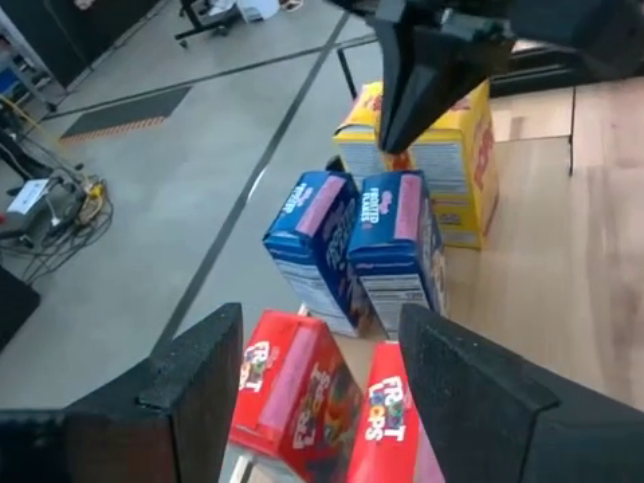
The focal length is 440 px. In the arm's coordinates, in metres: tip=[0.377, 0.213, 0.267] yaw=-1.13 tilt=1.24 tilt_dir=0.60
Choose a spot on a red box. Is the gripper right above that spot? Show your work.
Red box: pixel (393, 454)
Spot straight below the gripper: (413, 465)
Gap right in the image ≈ -0.006 m
Gap up in the image ≈ 0.005 m
Image right, in the arm's axes = (cos(yaw), sin(yaw)) = (cos(-1.13), sin(-1.13)) = (0.427, -0.904)
Image up, in the arm's axes = (-sin(yaw), cos(yaw)) = (0.904, 0.427)
Move = gap right * image right + gap up * image up = -0.006 * (0.427, -0.904) + 0.005 * (0.904, 0.427) = (0.002, 0.008) m
New position = tip + move = (0.377, 0.213) + (0.002, 0.008) = (0.379, 0.221) m
Distance to move = sqrt(0.002^2 + 0.008^2) = 0.008 m
Lined up (within 0.02 m)? 0.008 < 0.02, so yes
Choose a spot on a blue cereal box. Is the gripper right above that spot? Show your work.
Blue cereal box: pixel (307, 236)
Spot straight below the gripper: (413, 465)
Gap right in the image ≈ -0.035 m
Gap up in the image ≈ 0.146 m
Image right, in the arm's axes = (cos(yaw), sin(yaw)) = (cos(-1.13), sin(-1.13)) = (0.427, -0.904)
Image up, in the arm's axes = (-sin(yaw), cos(yaw)) = (0.904, 0.427)
Move = gap right * image right + gap up * image up = -0.035 * (0.427, -0.904) + 0.146 * (0.904, 0.427) = (0.117, 0.094) m
New position = tip + move = (0.377, 0.213) + (0.117, 0.094) = (0.494, 0.307) m
Distance to move = sqrt(0.117^2 + 0.094^2) = 0.150 m
Lined up (within 0.02 m)? 0.150 >= 0.02, so no
